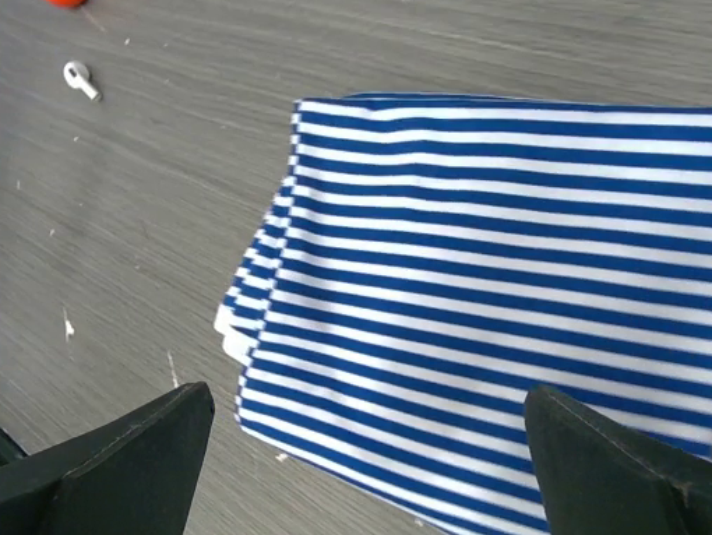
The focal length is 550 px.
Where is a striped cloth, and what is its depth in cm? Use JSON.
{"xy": [460, 252], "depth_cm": 21.1}
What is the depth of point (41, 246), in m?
0.38
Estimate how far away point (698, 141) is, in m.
0.18
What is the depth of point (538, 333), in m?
0.20
